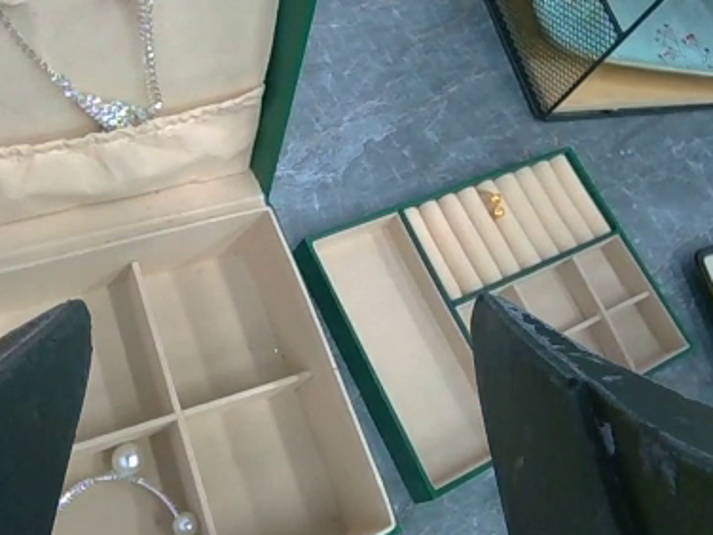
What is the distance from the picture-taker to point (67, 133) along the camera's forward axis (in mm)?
303

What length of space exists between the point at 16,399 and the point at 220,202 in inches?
10.59

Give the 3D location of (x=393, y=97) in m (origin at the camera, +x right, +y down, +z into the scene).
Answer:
(0.025, -0.118, 0.513)

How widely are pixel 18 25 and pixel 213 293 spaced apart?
18.9 cm

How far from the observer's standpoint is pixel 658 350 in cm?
50.1

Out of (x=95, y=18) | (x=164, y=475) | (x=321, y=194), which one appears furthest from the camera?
(x=321, y=194)

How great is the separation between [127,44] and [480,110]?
1.018 feet

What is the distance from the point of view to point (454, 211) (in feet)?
1.536

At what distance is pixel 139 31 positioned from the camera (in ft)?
0.925

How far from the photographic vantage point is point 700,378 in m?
0.515

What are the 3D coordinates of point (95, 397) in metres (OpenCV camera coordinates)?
(-0.130, 0.065, 0.363)

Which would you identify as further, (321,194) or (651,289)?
(651,289)

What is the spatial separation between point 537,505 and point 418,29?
480mm

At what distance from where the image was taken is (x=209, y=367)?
15.36 inches

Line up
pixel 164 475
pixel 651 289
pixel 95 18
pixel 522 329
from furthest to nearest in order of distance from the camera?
pixel 651 289
pixel 164 475
pixel 95 18
pixel 522 329

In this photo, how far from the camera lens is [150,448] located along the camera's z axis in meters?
0.361

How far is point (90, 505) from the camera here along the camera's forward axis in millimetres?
344

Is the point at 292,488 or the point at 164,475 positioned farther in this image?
the point at 292,488

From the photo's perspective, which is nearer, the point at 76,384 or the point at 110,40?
the point at 76,384

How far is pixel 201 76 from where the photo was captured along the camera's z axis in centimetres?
31.6

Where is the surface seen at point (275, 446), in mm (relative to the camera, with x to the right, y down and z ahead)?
(-42, 92, 388)

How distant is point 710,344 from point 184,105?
39.5cm

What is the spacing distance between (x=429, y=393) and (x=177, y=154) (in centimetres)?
20.0
